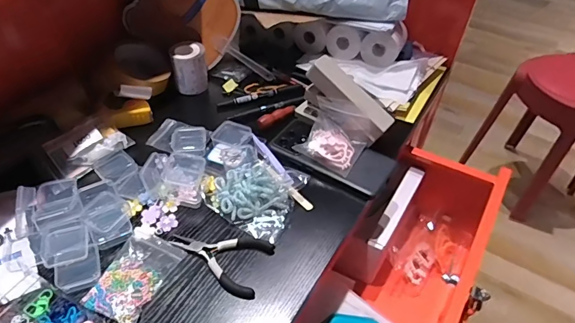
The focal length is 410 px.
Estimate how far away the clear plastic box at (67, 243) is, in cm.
44.7
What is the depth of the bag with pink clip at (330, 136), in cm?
53.3
